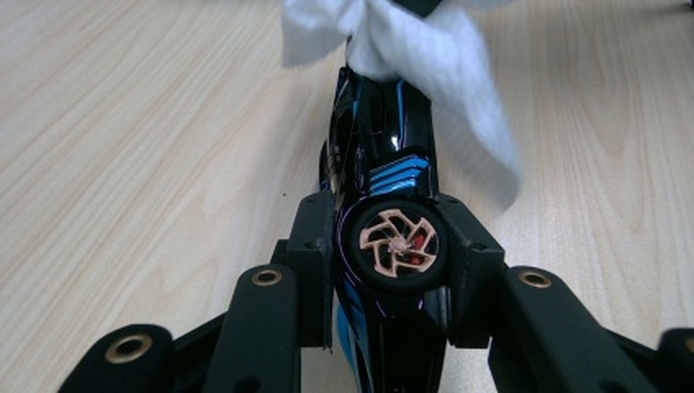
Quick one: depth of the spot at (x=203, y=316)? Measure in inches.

5.3in

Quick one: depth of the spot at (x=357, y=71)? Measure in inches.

3.7in

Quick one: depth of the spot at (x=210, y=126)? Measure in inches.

7.7in

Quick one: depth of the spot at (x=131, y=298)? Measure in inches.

5.6in

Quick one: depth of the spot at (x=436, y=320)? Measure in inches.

3.0in

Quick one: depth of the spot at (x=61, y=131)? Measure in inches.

7.9in

